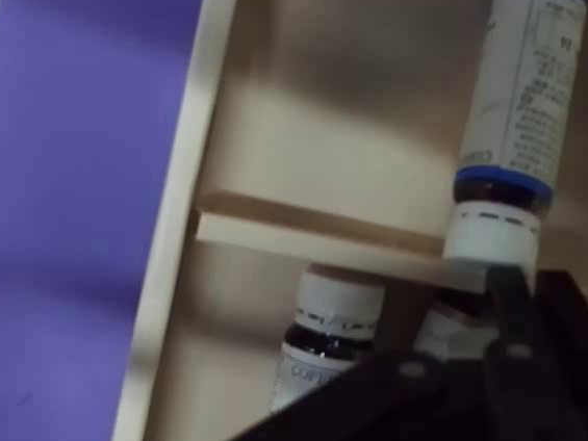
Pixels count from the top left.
[INFO] the blue-banded bottle at (520, 85) depth (from camera) (cm): 17.4
[INFO] deeper of the spot at pixel (444, 414) and the spot at pixel (541, 144): spot at pixel (541, 144)
[INFO] the spot at pixel (103, 107) depth estimate (cm): 19.5
[INFO] camera range to the spot at pixel (344, 389) (cm): 11.4
[INFO] distance camera to the spot at pixel (301, 88) (cm): 19.7
